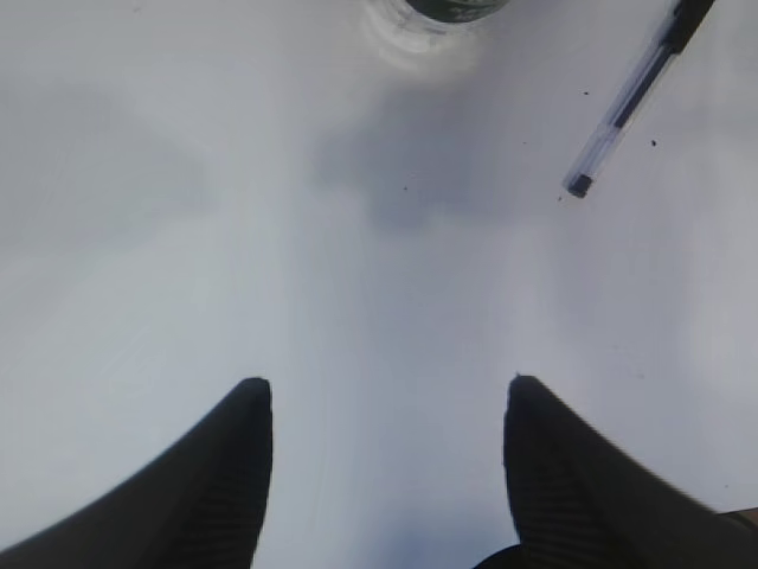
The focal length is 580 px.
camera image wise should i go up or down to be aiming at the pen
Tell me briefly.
Up, as the camera sees it.
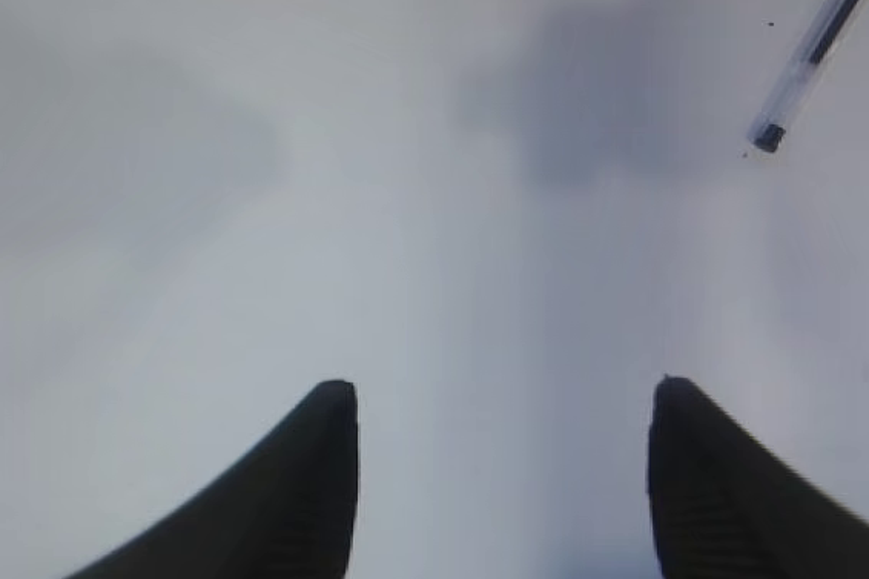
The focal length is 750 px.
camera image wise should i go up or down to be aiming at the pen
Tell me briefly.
Up, as the camera sees it.
